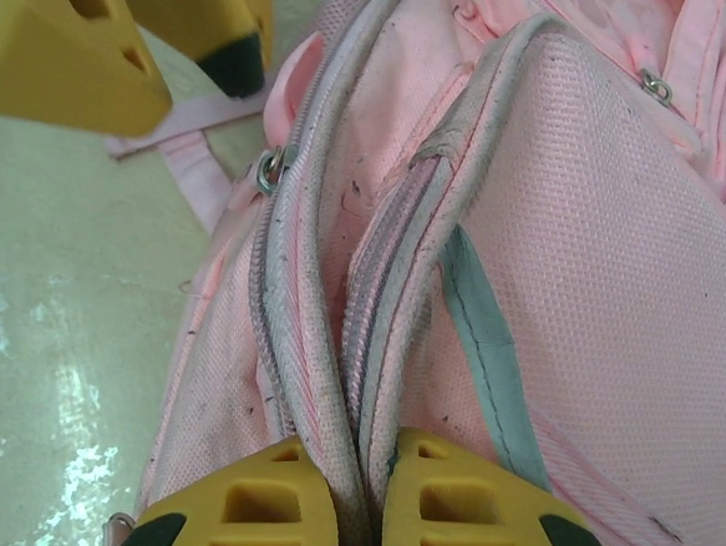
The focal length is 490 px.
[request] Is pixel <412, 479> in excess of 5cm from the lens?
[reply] Yes.
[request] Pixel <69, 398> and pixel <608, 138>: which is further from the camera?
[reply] Pixel <69, 398>.
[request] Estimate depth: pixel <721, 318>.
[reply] 16.4cm.
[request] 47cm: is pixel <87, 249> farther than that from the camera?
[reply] No.
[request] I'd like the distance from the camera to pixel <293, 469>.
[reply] 7.5cm.
